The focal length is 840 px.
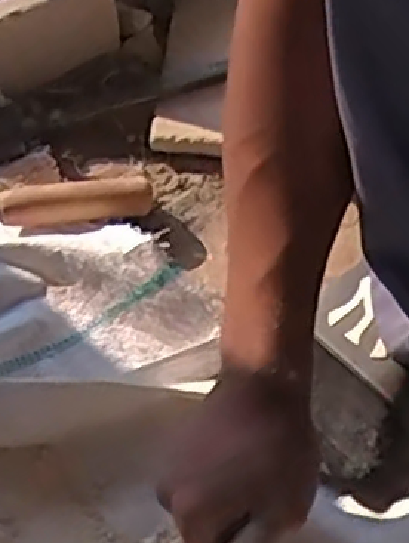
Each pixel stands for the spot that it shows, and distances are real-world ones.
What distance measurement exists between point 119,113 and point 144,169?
62 millimetres

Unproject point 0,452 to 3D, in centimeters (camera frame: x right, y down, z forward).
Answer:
(-13.5, 11.9, 55.1)

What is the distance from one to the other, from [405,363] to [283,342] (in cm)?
11.5

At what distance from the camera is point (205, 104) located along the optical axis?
2.450ft

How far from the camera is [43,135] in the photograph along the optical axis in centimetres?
73.3

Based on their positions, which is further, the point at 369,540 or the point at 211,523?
the point at 369,540

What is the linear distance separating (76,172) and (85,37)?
158mm

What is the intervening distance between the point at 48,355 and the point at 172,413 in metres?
0.102

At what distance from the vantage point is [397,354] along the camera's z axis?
0.540 meters

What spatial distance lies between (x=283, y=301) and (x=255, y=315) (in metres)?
0.018

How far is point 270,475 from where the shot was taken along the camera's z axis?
449 millimetres

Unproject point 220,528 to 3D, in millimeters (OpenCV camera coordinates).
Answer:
(7, 133, 445)

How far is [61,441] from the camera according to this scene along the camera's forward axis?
563mm

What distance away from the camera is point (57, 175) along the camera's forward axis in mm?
717

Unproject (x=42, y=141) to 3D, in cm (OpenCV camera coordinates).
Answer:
(-14.4, -11.6, 73.1)

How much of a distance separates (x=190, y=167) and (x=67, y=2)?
0.192 m

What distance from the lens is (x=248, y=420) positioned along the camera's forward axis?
1.496 ft

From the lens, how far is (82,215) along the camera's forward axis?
0.667 m

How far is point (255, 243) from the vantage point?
17.79 inches
